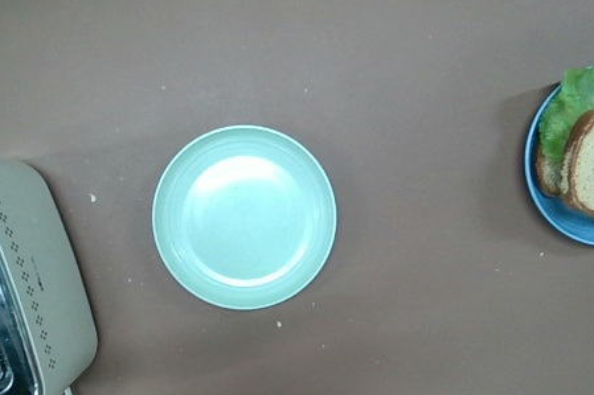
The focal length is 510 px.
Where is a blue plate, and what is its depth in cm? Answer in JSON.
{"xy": [245, 200], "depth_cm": 56.9}
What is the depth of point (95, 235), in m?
0.58
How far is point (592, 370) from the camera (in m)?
0.60
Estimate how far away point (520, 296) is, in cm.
59.2
